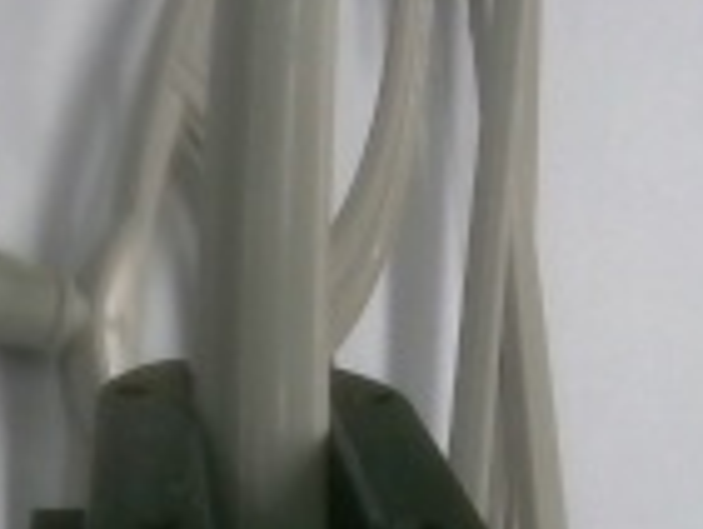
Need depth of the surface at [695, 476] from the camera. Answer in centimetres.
32.5 centimetres

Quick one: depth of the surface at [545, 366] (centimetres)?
27.2 centimetres

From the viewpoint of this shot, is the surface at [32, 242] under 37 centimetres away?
Yep

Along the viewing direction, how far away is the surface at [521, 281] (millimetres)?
275 millimetres

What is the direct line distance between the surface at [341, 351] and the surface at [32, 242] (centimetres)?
7.8 centimetres

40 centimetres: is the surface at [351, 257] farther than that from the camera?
Nope

